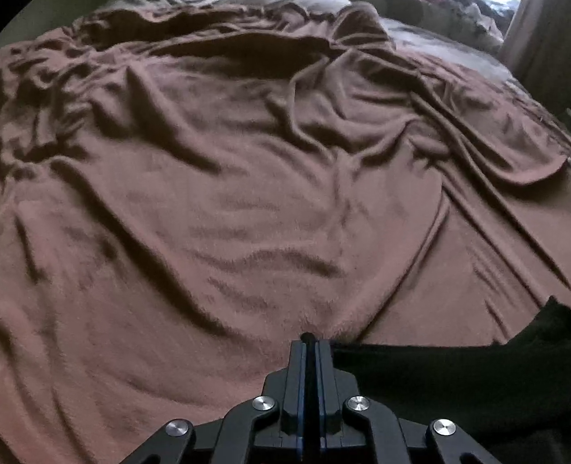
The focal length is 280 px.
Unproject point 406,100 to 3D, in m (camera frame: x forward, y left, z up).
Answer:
(0.276, -0.135, 0.159)

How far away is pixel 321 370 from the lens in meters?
0.09

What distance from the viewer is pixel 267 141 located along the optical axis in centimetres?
21.8

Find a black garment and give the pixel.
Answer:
(507, 374)

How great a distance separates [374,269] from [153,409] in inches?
5.30

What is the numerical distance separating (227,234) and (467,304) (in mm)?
152

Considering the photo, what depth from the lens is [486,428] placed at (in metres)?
0.08

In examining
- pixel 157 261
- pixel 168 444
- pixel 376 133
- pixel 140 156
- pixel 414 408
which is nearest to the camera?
pixel 168 444

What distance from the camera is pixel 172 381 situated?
10.2 cm

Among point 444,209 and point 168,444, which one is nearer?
point 168,444

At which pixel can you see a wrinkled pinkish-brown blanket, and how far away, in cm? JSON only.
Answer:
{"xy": [214, 212], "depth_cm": 16.7}

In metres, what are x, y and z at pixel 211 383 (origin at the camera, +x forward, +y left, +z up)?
(0.103, 0.033, -0.064)

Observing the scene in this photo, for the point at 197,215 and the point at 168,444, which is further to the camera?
the point at 197,215

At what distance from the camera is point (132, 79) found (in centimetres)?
24.7

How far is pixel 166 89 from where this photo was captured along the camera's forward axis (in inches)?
9.55

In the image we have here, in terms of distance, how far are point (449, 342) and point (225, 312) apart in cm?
12.1

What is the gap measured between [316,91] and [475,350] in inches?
10.46

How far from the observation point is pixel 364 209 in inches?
7.08

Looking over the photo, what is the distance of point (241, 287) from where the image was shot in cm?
13.5
